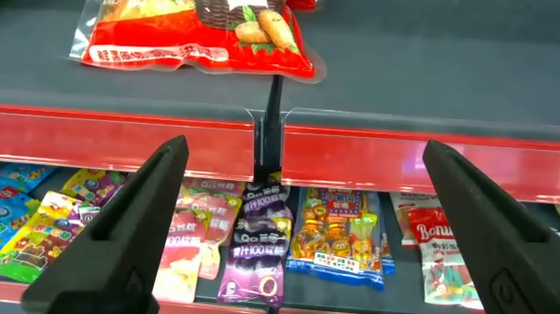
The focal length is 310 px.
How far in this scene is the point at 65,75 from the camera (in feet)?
0.752

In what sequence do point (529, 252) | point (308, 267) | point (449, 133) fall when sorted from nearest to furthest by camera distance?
1. point (529, 252)
2. point (449, 133)
3. point (308, 267)

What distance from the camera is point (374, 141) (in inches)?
7.88

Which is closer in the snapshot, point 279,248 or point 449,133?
point 449,133

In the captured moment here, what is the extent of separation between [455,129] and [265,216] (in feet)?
1.310

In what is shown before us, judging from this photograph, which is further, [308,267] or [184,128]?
[308,267]

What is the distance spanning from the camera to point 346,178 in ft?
0.712

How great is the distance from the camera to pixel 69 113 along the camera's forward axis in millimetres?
208

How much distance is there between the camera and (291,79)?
0.755ft

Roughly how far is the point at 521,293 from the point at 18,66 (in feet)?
1.060

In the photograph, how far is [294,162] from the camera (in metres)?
0.211

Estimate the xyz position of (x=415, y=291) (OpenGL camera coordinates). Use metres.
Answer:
(0.225, -0.222, -0.494)

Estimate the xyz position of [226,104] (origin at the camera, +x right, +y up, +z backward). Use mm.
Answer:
(-36, 35, -207)

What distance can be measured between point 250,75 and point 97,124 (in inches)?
4.41

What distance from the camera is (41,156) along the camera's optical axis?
0.225 metres

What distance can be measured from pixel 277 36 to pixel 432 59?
0.428 feet

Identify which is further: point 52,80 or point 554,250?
point 52,80

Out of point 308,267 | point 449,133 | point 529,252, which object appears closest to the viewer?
point 529,252

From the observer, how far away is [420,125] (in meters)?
0.201

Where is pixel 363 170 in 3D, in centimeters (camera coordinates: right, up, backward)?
(5.8, -0.9, -21.3)

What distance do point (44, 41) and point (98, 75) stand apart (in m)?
0.084

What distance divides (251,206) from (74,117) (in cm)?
38.5

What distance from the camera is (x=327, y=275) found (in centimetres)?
48.9
